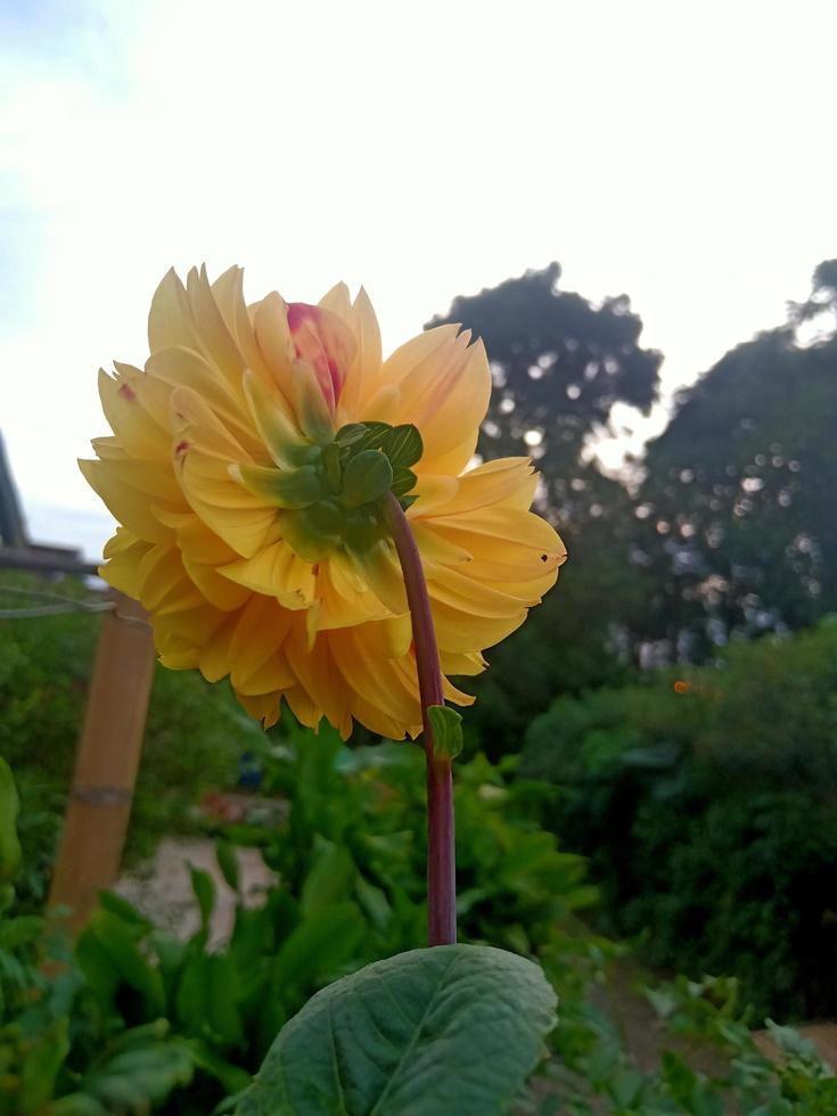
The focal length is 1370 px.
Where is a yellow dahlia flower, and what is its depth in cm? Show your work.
Pixel: (305, 500)
Edges: (148, 336), (483, 664)
Apparent span = √((483 - 148)² + (664 - 336)²) = 469 px
Actual span ≈ 14.0 cm
Distance = focal length · actual span / apparent span = 1370 · 14.0 / 469 = 40.9 cm
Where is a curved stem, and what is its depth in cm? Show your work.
Pixel: (433, 763)
Edges: (392, 497), (450, 944)
Apparent span = √((450 - 392)² + (944 - 497)²) = 451 px
Actual span ≈ 12.1 cm
Distance = focal length · actual span / apparent span = 1370 · 12.1 / 451 = 36.8 cm
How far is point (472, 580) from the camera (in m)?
0.42
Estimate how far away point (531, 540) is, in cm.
41.9
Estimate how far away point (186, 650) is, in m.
0.41
